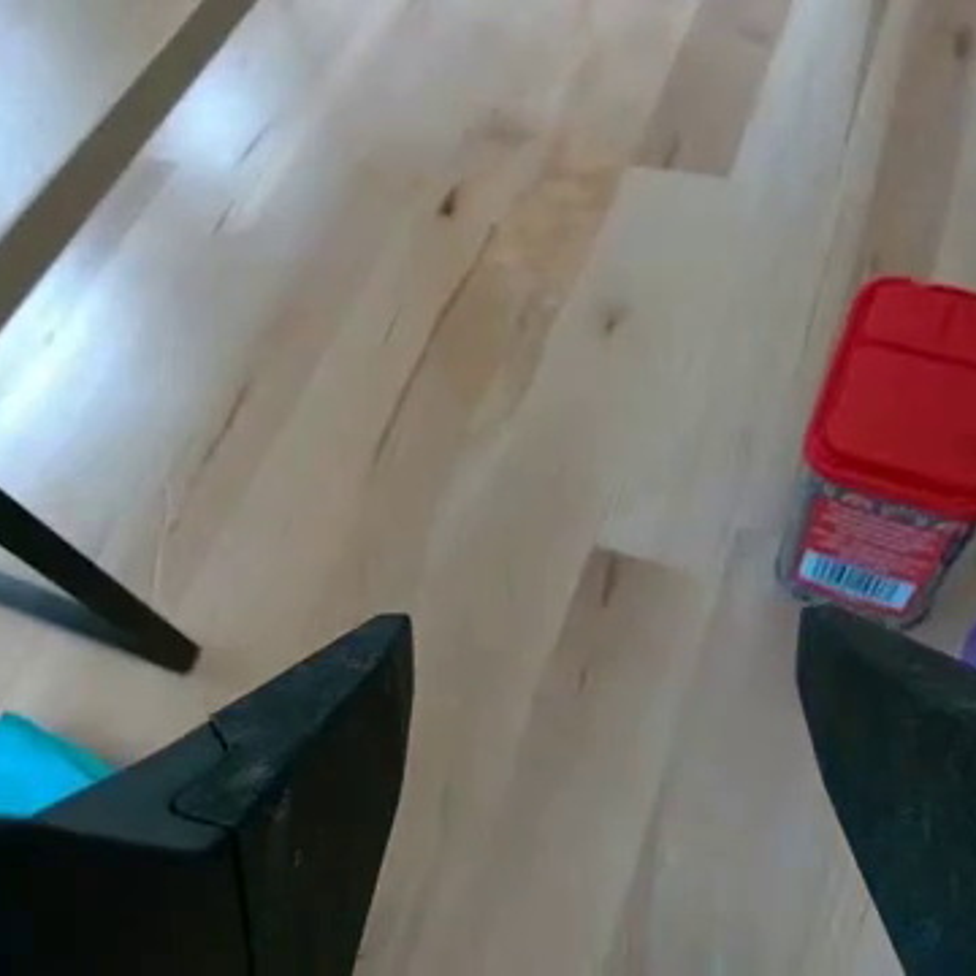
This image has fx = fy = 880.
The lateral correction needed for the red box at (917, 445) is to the right.
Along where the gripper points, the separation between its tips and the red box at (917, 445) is 10.1 centimeters.
